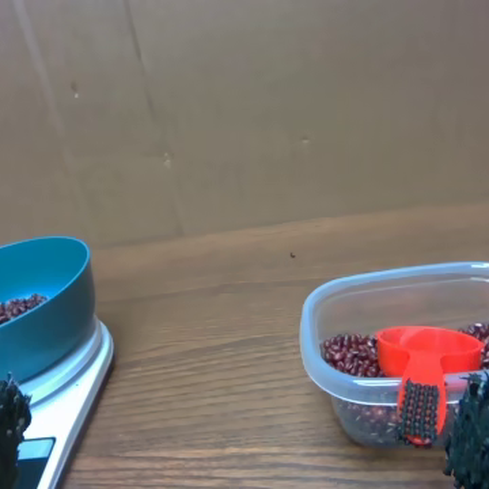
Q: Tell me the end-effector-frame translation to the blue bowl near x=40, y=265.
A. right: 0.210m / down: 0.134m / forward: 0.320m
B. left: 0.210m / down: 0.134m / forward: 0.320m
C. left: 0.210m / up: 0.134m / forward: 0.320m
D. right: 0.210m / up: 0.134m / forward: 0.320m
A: B. left: 0.210m / down: 0.134m / forward: 0.320m
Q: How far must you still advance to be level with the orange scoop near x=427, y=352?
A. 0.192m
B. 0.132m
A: B. 0.132m
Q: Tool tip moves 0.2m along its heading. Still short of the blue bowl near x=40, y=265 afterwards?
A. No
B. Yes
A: B. Yes
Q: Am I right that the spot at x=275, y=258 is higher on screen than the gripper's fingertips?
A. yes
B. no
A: A. yes
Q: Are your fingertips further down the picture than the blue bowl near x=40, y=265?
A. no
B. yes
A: B. yes
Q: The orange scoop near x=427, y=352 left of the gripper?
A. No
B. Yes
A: A. No
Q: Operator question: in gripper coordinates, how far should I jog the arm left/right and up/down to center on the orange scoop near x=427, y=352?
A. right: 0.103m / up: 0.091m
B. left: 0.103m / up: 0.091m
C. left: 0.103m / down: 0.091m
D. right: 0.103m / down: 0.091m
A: D. right: 0.103m / down: 0.091m
